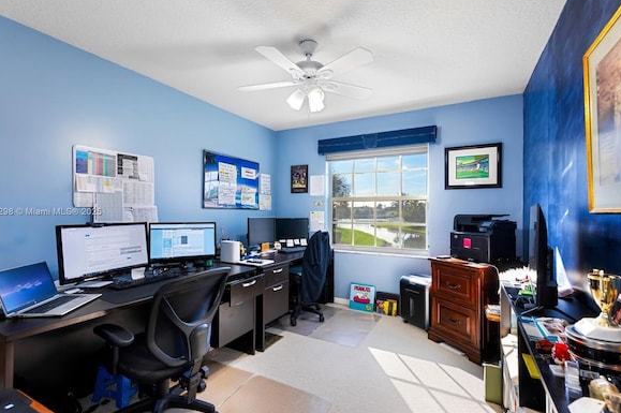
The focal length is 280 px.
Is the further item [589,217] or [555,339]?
[589,217]

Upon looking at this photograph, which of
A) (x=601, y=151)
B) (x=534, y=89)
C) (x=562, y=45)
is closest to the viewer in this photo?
(x=601, y=151)

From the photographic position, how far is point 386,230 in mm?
3857

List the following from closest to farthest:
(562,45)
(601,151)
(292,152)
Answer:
(601,151)
(562,45)
(292,152)

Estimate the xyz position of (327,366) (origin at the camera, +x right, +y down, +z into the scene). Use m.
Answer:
(0.14, 1.37, 2.35)

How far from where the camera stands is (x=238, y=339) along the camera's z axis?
2.67 m

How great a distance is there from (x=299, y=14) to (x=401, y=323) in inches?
125

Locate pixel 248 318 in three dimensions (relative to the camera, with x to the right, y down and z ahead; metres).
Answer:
(-0.57, 1.03, 2.53)

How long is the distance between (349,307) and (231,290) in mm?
2020

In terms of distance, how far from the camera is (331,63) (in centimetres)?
195

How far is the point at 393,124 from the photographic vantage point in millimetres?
3687

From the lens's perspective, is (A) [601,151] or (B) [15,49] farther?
(B) [15,49]

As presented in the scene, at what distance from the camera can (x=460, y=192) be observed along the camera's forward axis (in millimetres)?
3303

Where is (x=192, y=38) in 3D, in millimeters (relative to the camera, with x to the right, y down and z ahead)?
(-865, -1228, 2060)

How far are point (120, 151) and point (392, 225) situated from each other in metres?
3.18

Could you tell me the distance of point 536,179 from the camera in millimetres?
2455

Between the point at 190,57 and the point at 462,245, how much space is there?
3013mm

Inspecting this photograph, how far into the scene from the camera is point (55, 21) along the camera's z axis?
1.87m

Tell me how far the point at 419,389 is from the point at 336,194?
2.66m

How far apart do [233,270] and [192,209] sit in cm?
105

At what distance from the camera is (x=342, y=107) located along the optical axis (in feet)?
11.4

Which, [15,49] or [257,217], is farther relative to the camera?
[257,217]

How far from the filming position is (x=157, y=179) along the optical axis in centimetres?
271
